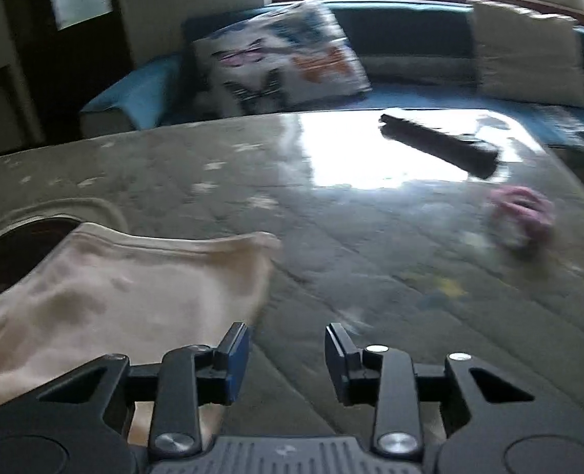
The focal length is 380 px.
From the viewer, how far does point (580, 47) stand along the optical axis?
131.3 cm

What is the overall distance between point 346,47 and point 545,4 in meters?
1.510

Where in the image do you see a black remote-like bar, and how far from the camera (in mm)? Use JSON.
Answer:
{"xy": [440, 144], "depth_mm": 407}

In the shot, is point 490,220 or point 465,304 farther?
point 490,220

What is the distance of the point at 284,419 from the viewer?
0.635ft

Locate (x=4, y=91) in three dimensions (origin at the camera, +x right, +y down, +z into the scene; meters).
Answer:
(-1.930, -0.990, 1.894)

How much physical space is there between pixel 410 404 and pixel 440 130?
1.328 ft

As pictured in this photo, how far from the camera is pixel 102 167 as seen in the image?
1.534ft

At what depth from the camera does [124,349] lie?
22.9cm

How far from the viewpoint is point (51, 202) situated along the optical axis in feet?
1.368

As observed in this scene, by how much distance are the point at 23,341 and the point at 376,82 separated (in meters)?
1.655

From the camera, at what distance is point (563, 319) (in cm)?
21.7

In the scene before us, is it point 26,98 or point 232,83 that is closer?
point 232,83

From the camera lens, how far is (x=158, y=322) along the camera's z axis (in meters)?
0.246

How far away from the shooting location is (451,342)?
0.721 feet

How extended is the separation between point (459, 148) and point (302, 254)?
0.229 m

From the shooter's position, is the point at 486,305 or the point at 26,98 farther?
the point at 26,98

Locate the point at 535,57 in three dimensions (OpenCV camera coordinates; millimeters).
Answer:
(1115, -825, 1342)

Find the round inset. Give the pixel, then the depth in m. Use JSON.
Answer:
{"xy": [3, 254], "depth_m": 0.348}
